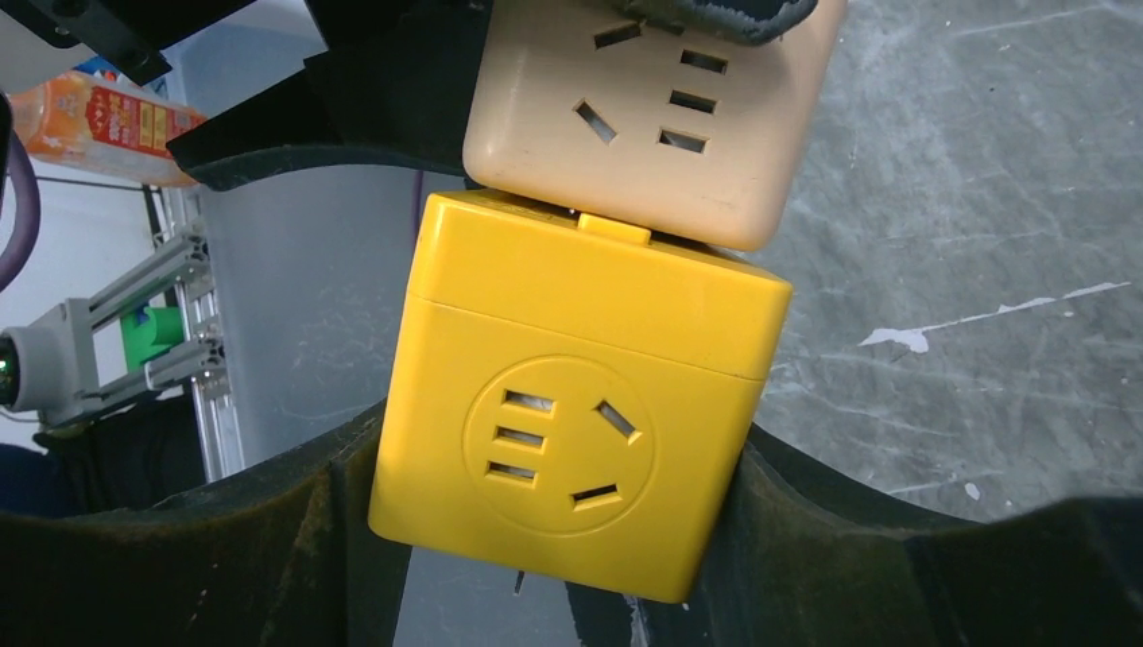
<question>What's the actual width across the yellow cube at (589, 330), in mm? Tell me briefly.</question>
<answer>The yellow cube at (589, 330) is roughly 58 millimetres across.</answer>
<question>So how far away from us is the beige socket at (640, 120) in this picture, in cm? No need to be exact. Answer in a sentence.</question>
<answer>In this image, the depth of the beige socket at (640, 120) is roughly 9 centimetres.</answer>
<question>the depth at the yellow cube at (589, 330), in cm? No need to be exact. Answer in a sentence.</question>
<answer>From the viewpoint of this photo, the yellow cube at (589, 330) is 9 centimetres away.</answer>
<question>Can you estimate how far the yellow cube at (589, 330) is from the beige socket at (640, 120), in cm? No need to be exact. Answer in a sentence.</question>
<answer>The estimated distance from the yellow cube at (589, 330) to the beige socket at (640, 120) is 3 centimetres.</answer>
